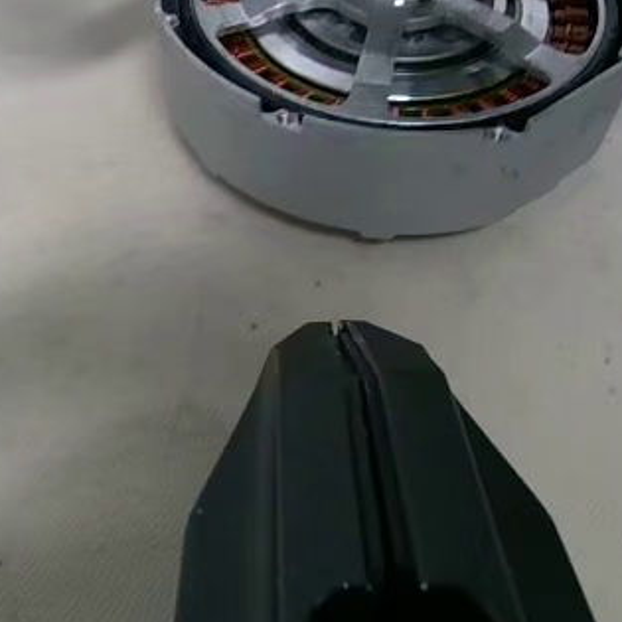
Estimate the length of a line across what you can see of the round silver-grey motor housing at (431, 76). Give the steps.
Real size ≈ 8.5 cm
Edge pixels: (156, 8), (610, 121)
Size in pixels = √((610 − 156)² + (121 − 8)²) = 468 px
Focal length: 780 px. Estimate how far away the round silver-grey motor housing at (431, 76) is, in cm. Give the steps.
Depth = focal length × real size ÷ size in pixels = 780 × 8.5 ÷ 468 = 14.2 cm
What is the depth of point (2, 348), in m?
0.130
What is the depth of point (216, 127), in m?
0.138
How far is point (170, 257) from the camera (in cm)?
14.1
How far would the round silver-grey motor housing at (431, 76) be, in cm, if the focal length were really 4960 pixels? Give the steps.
Depth = focal length × real size ÷ size in pixels = 4960 × 8.5 ÷ 468 = 90.1 cm
